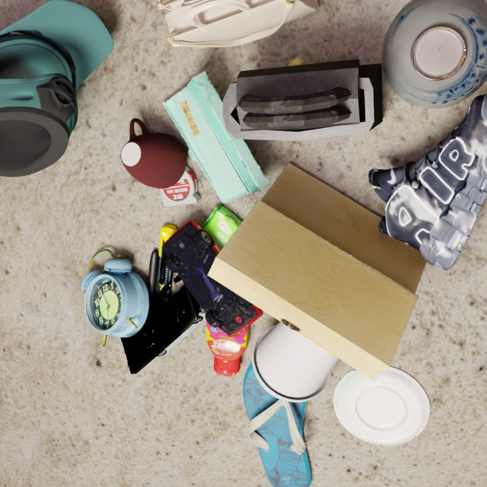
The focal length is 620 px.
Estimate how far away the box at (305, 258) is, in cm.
84.4
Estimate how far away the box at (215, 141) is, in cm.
92.6
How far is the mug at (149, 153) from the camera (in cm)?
94.9
